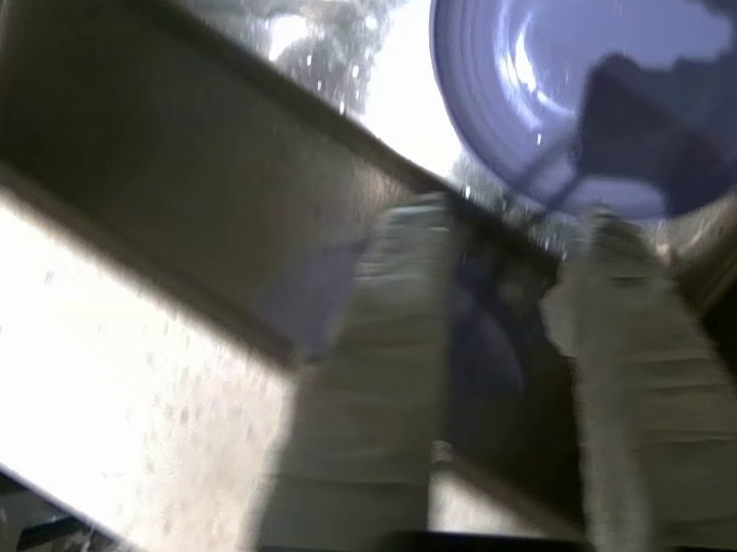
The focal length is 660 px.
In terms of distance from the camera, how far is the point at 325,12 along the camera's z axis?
379 millimetres

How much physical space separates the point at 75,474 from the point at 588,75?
11.72 inches

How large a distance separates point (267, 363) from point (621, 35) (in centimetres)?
25.7

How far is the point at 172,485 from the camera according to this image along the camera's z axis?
234mm

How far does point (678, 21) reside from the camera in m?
0.32

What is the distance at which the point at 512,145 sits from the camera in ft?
1.16

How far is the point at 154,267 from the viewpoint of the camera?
0.712 ft

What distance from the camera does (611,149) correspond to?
343 mm

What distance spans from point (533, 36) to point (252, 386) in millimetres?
245

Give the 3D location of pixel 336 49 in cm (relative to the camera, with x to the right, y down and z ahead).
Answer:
(-1.8, -13.1, 38.3)

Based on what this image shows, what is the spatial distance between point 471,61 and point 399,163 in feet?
0.24

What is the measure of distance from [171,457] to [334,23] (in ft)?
0.85

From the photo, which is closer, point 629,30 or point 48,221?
point 48,221

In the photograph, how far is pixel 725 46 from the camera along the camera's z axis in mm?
317

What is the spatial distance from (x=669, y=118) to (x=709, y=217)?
0.206 feet

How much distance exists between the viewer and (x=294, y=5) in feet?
1.26

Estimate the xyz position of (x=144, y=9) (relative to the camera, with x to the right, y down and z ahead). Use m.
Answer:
(-0.133, -0.160, 0.409)

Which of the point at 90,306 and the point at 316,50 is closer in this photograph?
the point at 90,306

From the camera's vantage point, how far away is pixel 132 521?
245 mm

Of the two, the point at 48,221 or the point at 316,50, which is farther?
the point at 316,50

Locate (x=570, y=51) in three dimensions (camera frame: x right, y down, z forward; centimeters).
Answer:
(10.8, -12.1, 34.1)
